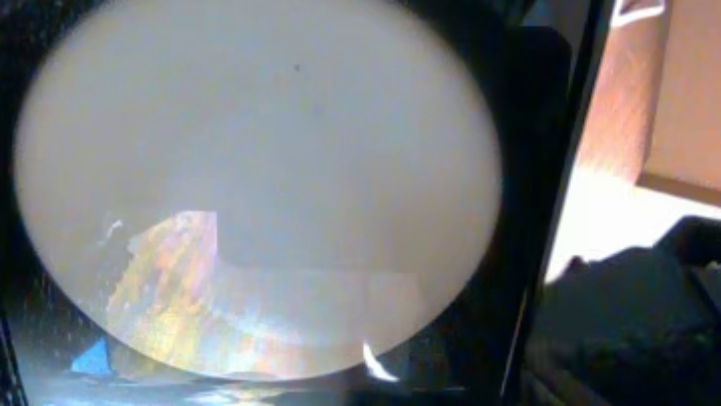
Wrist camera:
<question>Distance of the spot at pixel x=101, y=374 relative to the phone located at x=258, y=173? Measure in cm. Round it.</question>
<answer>4</answer>
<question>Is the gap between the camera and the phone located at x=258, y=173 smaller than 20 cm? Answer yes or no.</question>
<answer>yes</answer>
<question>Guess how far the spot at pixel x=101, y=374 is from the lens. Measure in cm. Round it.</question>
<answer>9</answer>
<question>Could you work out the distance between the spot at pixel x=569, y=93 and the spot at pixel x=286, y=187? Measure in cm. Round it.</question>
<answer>3</answer>
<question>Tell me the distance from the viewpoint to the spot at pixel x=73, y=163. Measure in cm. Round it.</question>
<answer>8</answer>
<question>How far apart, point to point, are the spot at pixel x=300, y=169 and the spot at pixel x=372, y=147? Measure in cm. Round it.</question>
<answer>1</answer>
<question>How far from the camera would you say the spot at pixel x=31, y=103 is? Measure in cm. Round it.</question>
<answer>7</answer>
